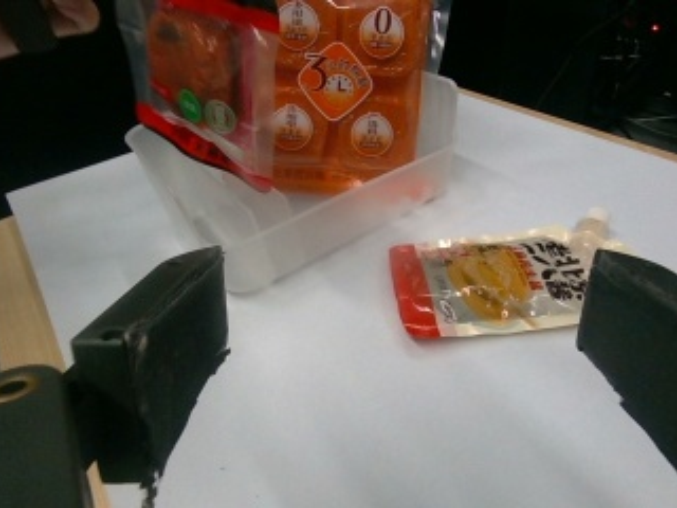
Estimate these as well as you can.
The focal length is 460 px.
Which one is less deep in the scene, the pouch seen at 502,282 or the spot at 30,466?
the spot at 30,466
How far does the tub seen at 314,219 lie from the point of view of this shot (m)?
0.317 m
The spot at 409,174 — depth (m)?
0.353 m
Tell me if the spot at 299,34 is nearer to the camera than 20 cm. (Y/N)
N
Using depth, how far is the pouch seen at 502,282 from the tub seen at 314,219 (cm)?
13.1 cm
